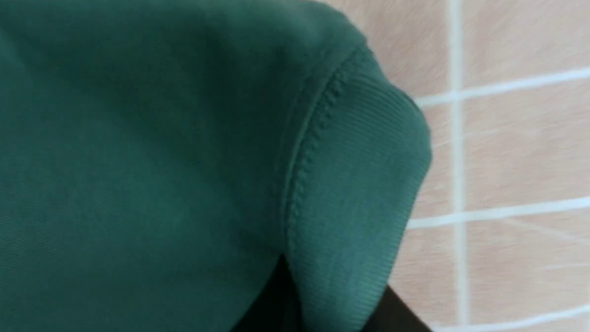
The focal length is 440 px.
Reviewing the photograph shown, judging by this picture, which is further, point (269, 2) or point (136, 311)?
point (136, 311)

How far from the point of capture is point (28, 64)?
13.5 cm

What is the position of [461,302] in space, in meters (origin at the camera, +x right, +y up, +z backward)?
(0.056, -0.046, -0.148)

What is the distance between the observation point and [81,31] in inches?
5.05

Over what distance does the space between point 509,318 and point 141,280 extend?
0.403 feet

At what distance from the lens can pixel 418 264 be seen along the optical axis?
146mm

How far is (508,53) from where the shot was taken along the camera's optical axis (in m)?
0.128

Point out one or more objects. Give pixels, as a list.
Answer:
- ribbed cuff [358, 183]

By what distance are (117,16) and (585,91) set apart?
0.136 metres

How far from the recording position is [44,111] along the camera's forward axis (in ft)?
0.453

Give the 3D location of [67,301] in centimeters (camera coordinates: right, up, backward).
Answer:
(-7.7, -4.6, -15.3)

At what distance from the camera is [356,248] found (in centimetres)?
8.7

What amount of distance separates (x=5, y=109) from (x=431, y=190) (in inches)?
5.24

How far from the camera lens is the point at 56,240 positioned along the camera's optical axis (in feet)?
0.476

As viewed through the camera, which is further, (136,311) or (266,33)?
(136,311)

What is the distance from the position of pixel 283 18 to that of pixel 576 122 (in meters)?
0.091

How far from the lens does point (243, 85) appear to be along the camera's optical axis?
12.3cm

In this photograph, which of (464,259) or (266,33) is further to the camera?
(464,259)
